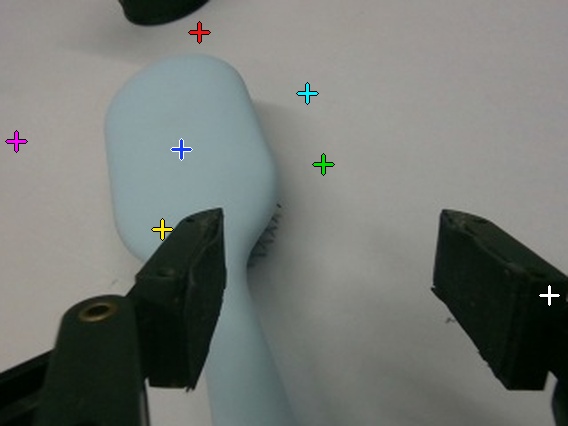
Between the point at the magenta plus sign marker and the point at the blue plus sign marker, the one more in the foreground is the point at the blue plus sign marker.
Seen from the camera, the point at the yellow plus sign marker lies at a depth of fourteen centimetres.
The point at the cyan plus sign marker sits twenty-three centimetres from the camera.
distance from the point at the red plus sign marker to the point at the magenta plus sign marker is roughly fifteen centimetres
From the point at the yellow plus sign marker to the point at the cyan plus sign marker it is thirteen centimetres.
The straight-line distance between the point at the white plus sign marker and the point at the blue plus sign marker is fourteen centimetres.
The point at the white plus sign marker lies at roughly seven centimetres from the camera.
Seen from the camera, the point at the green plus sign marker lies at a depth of twenty centimetres.
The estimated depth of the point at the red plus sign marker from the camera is twenty-nine centimetres.
